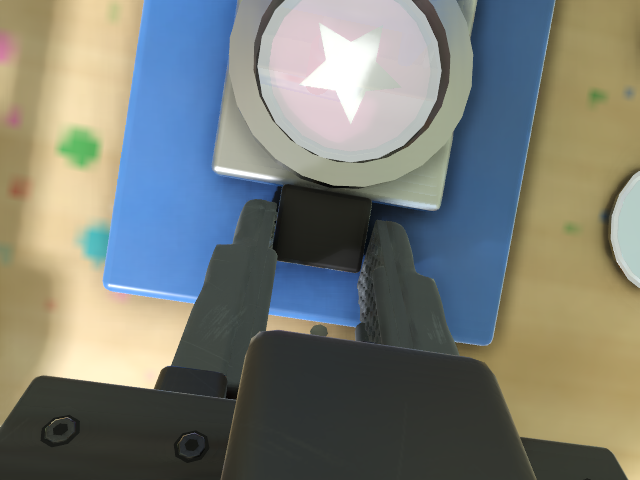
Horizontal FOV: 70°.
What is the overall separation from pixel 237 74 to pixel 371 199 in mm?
60

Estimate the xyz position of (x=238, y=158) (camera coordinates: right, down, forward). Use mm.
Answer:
(-28, -28, 154)

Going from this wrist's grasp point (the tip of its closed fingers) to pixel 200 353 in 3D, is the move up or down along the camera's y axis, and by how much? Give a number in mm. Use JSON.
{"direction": "down", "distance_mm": 21}

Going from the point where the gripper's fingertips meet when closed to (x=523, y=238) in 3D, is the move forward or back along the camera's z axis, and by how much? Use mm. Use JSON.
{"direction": "forward", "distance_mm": 33}

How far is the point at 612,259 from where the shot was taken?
0.641 ft

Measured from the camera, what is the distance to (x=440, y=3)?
0.475ft

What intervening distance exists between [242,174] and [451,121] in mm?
71

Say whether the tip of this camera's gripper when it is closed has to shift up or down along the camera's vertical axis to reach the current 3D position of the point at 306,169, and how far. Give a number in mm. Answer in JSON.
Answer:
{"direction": "up", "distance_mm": 24}

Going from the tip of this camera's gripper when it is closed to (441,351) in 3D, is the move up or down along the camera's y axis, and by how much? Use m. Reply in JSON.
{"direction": "down", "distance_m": 0.024}

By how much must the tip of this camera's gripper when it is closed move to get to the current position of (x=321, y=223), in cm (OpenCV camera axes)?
(0.1, -0.7, -0.1)

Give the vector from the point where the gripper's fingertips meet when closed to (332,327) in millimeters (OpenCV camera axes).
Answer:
(5, 34, 28)

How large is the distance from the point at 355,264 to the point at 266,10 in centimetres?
8.7

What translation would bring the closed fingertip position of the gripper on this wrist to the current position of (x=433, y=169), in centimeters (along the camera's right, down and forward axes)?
(4.0, -2.6, 0.1)

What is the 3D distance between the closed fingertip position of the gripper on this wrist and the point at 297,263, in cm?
1.0

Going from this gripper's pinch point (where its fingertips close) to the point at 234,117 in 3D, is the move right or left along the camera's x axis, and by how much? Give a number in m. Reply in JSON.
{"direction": "left", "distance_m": 0.029}

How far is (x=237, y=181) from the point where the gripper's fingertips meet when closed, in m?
0.038

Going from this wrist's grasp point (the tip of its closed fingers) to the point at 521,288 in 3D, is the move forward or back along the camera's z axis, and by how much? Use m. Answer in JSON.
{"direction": "forward", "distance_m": 0.034}

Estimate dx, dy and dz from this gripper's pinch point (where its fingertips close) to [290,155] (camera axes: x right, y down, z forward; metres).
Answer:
(-0.009, -0.028, -0.015)

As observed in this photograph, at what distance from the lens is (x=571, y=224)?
193 mm

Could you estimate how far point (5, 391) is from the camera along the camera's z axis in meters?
0.177
